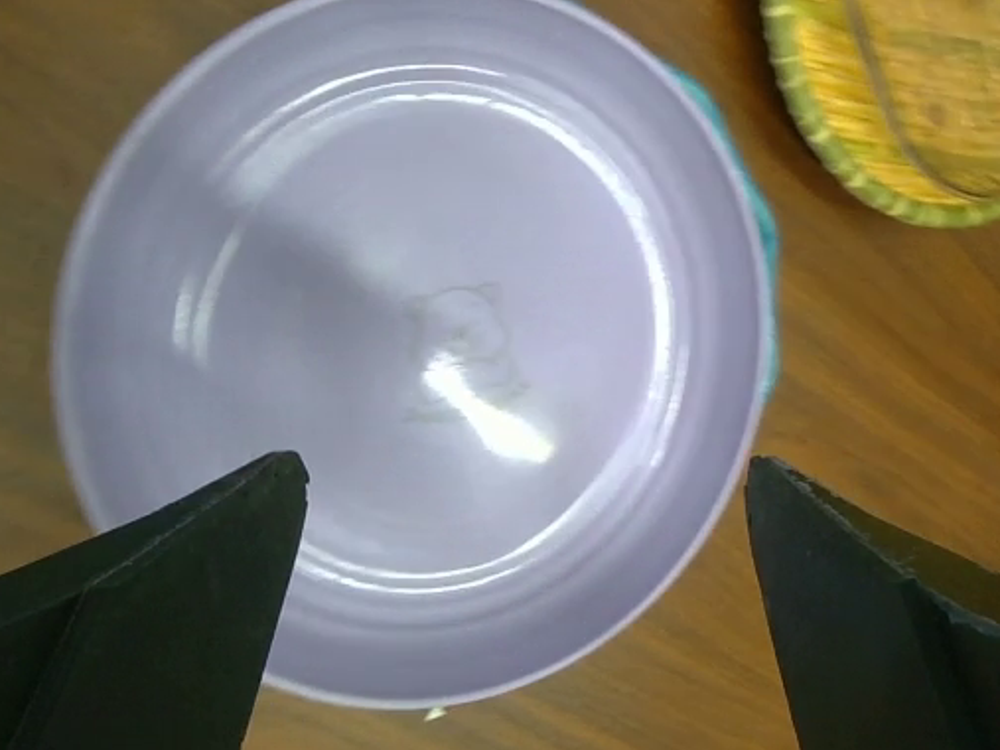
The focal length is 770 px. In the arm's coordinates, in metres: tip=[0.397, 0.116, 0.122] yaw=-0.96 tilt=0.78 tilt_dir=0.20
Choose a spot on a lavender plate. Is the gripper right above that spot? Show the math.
Lavender plate: at (425, 239)
Where the gripper would land: (425, 390)
Error right in the image ≈ 0.001 m
Error up in the image ≈ 0.045 m
Image right, in the arm's axes = (cos(yaw), sin(yaw)) = (cos(-0.96), sin(-0.96)) = (0.574, -0.819)
Image up, in the arm's axes = (-sin(yaw), cos(yaw)) = (0.819, 0.574)
Move = error right * image right + error up * image up = 0.001 * (0.574, -0.819) + 0.045 * (0.819, 0.574) = (0.037, 0.025) m
New position = tip + move = (0.397, 0.116) + (0.037, 0.025) = (0.434, 0.141) m
Length of the move = sqrt(0.037^2 + 0.025^2) = 0.045 m
Lined up (within 0.02 m)? 0.045 >= 0.02, so no
